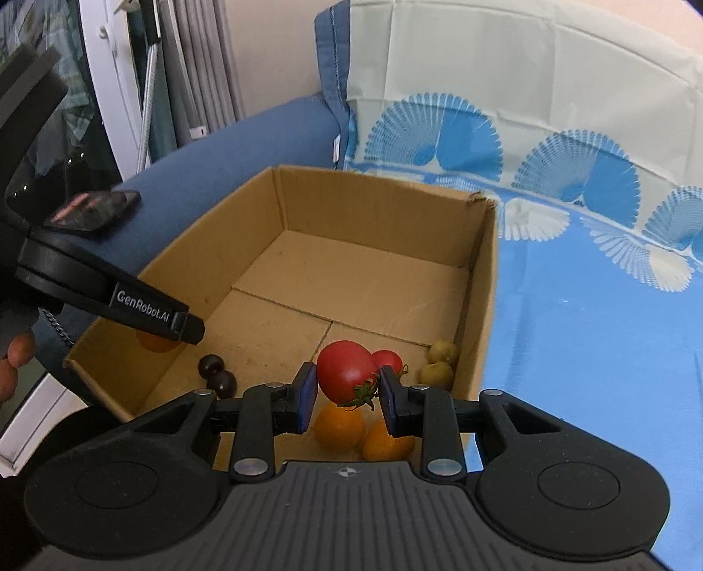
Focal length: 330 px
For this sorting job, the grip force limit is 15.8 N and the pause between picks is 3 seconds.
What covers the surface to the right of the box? A blue and white patterned sheet
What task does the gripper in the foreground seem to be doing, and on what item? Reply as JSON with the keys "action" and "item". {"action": "gripping", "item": "red tomato"}
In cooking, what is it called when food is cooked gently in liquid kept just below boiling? Simmering
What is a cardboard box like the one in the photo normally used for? Storing or carrying things
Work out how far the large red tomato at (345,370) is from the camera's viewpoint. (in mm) 127 millimeters
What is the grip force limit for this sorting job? 15.8 N
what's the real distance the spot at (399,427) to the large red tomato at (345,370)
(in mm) 38 millimeters
